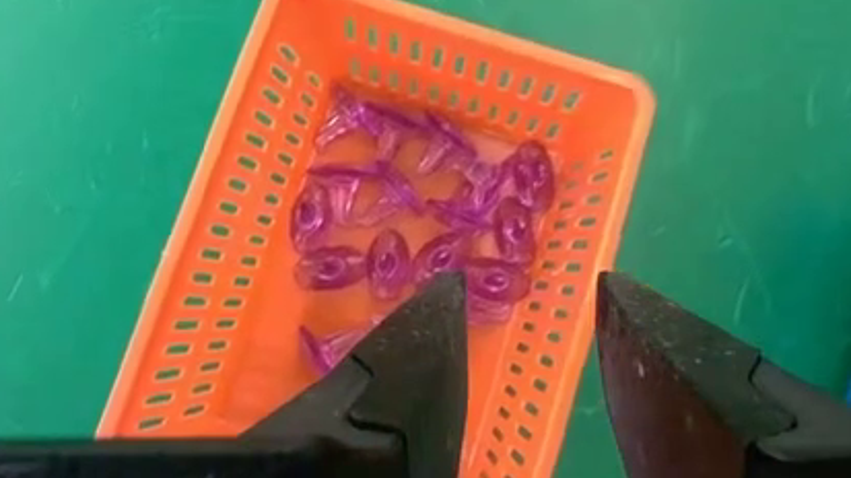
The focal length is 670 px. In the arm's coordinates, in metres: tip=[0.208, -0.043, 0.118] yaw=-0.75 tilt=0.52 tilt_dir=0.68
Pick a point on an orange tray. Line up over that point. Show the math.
Orange tray: pixel (223, 221)
Where the gripper would land: (475, 299)
Offset right in the image ≈ -0.076 m
Offset up in the image ≈ 0.022 m
Image right, in the arm's axes = (cos(yaw), sin(yaw)) = (cos(-0.75), sin(-0.75)) = (0.732, -0.682)
Image up, in the arm's axes = (-sin(yaw), cos(yaw)) = (0.682, 0.732)
Move = offset right × image right + offset up × image up = -0.076 × (0.732, -0.682) + 0.022 × (0.682, 0.732) = (-0.041, 0.068) m
New position = tip + move = (0.208, -0.043) + (-0.041, 0.068) = (0.167, 0.025) m
Length of the move = √((-0.041)² + 0.068²) = 0.079 m
Lined up to begin with (within 0.02 m)? 0.079 ≥ 0.02, so no
